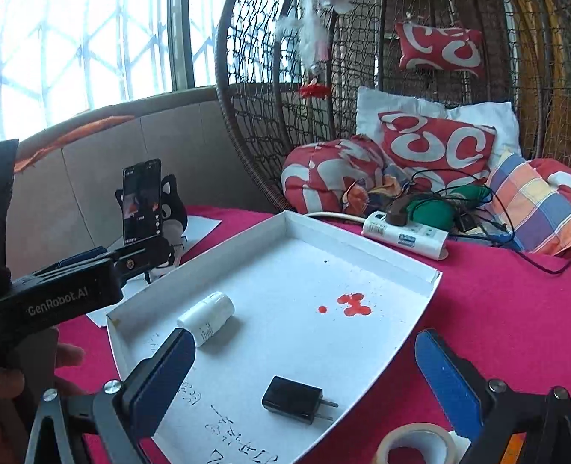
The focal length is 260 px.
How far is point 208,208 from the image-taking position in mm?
550

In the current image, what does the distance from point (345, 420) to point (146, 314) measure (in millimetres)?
256

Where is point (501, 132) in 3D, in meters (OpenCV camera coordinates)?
(0.655, -0.330, 0.568)

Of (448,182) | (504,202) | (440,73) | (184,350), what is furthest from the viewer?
(440,73)

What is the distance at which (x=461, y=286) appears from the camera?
0.273 meters

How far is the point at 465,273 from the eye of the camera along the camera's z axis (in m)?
0.291

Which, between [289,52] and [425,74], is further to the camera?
[425,74]

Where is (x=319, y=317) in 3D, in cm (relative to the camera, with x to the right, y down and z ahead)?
(3.6, 9.2, 27.1)

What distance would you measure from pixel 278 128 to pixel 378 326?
552 millimetres

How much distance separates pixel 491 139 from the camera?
58.3 centimetres

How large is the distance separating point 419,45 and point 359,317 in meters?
0.877

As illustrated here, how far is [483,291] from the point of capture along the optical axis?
257 mm

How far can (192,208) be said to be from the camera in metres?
0.563

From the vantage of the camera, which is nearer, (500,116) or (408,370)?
(408,370)

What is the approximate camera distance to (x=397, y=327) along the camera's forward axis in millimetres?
242

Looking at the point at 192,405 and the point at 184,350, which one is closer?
the point at 184,350

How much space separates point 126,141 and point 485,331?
68.1 cm

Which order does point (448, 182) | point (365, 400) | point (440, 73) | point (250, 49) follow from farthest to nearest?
point (440, 73) → point (448, 182) → point (250, 49) → point (365, 400)

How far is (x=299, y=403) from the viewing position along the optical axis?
0.171 metres

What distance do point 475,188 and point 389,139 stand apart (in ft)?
0.950

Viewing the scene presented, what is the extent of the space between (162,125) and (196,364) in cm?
53.6

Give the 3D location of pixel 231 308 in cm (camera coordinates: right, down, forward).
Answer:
(-5.8, 8.0, 26.8)

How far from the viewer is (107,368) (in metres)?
0.226
